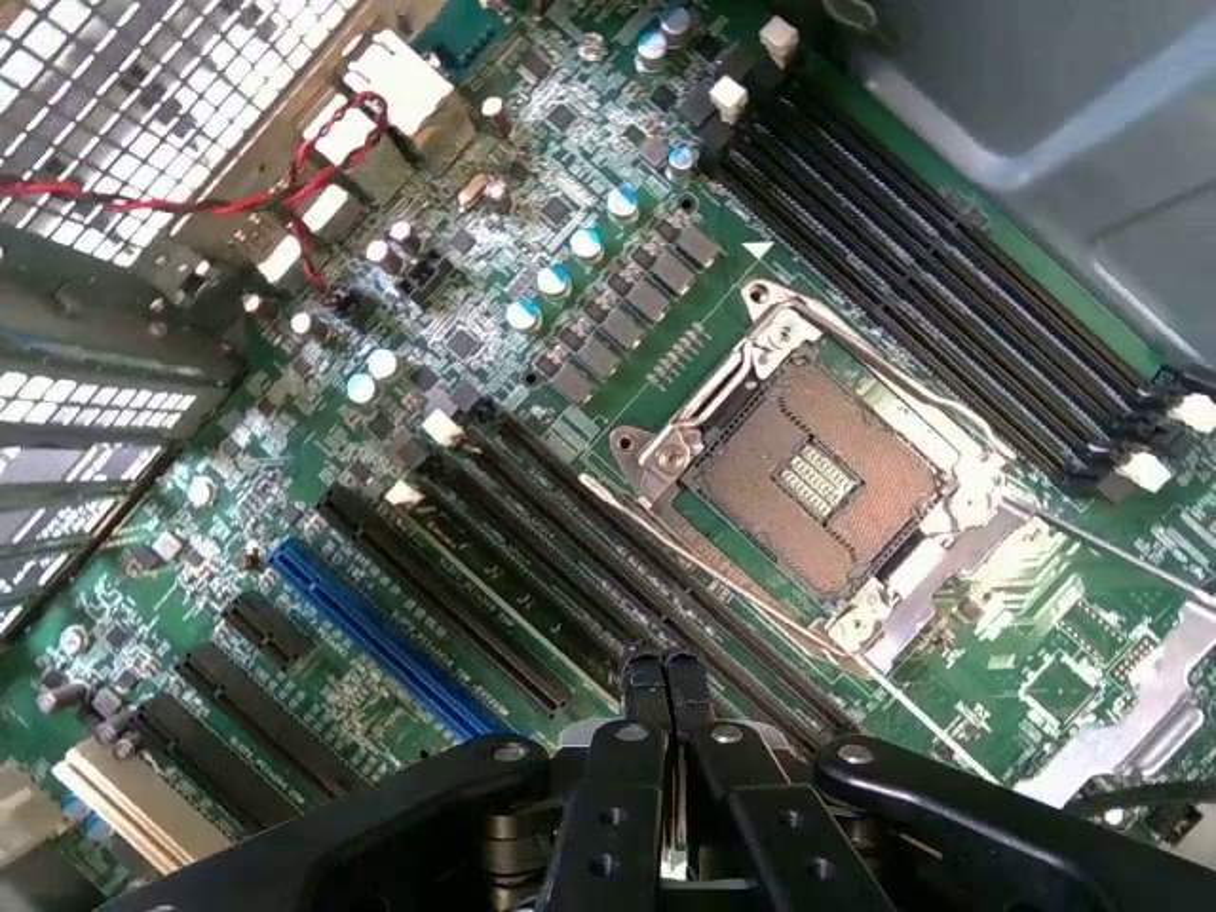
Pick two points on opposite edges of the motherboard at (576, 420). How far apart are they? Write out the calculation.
Physical span ~ 28.0 cm
Endpoints: (177, 458), (1172, 364)
Span in the image = sqrt((1172 - 177)**2 + (458 - 364)**2) = 999 px
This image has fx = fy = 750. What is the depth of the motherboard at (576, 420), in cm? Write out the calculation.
Distance = focal length * physical span / span in the image = 750 * 28.0 / 999 = 21.0 cm
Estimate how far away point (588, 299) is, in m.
0.212
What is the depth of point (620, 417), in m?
0.212
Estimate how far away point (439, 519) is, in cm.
20.4
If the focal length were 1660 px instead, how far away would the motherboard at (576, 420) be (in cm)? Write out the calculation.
Distance = focal length * physical span / span in the image = 1660 * 28.0 / 999 = 46.5 cm
